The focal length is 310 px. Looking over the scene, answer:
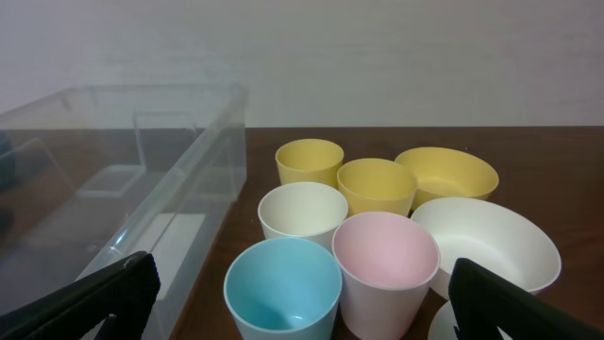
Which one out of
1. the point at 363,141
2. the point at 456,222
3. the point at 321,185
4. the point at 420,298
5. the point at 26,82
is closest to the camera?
the point at 420,298

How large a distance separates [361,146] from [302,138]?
0.114 meters

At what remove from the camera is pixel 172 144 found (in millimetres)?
454

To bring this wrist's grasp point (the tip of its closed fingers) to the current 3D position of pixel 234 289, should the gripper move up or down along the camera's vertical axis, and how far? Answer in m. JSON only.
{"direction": "down", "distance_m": 0.046}

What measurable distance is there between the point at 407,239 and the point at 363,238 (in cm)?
3.4

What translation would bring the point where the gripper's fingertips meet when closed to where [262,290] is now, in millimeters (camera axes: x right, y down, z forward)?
(-28, 61, 146)

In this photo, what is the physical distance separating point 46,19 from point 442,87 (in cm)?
73.3

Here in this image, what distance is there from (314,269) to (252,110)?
44.4 centimetres

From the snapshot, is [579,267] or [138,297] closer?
[138,297]

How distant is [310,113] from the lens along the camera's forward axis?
609mm

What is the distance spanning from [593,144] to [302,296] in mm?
574

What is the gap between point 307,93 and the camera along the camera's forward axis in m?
0.588

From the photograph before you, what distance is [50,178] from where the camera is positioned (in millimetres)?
395

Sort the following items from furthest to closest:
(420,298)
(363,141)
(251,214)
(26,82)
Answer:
(26,82)
(363,141)
(251,214)
(420,298)

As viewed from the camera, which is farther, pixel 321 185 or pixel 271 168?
pixel 271 168

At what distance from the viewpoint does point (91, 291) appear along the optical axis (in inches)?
2.61

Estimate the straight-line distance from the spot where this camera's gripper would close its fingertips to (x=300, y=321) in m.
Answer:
0.186

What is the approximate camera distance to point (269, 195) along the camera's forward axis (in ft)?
0.922

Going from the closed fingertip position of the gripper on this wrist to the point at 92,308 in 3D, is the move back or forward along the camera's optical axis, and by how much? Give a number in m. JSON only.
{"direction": "back", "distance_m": 0.032}

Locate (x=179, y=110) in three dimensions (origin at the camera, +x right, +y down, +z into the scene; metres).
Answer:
(-0.169, -0.082, 0.431)

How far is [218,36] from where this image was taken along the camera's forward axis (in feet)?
1.785

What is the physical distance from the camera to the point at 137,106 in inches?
17.07

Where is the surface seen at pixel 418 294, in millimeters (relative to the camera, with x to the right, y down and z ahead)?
(77, 80, 195)

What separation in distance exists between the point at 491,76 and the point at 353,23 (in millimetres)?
268

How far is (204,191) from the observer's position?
0.297 metres

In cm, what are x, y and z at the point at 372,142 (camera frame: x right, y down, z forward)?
(13.3, -4.8, 55.6)
